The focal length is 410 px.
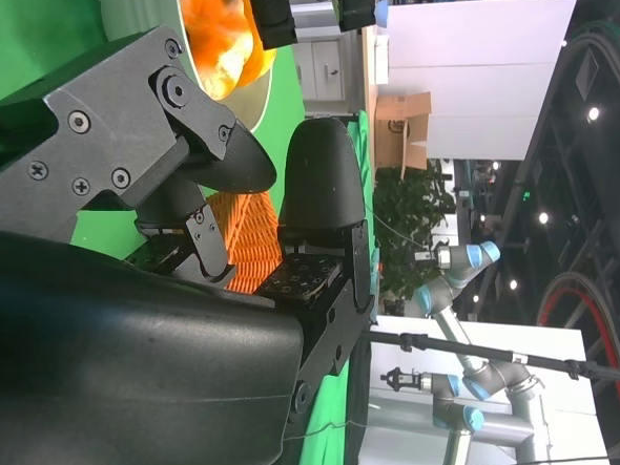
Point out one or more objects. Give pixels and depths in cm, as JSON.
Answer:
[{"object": "basket", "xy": [251, 240], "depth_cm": 51.8}, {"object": "bowl", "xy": [136, 2], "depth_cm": 27.4}, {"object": "orange food", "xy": [213, 30], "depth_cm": 32.1}]

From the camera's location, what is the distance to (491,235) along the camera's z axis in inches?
217.37

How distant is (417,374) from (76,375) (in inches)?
63.16

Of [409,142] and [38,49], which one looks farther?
[409,142]

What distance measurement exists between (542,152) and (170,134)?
5.94 meters

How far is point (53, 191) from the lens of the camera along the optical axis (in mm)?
83

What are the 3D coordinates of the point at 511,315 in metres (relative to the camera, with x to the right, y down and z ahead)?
(2.680, 1.106, 5.432)

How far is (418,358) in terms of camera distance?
1996 millimetres

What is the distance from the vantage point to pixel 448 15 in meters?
2.12

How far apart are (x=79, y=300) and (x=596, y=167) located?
494.9 cm

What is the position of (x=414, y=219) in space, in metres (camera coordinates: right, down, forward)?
(1.199, -0.146, 4.695)

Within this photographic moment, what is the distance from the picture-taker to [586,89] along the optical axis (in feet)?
13.70

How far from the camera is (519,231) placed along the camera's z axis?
215.27 inches

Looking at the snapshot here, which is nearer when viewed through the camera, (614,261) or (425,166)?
(425,166)

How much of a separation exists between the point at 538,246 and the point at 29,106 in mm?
6117

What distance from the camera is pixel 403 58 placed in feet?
7.61

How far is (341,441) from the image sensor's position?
1035 millimetres

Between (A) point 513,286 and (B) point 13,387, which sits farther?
(A) point 513,286
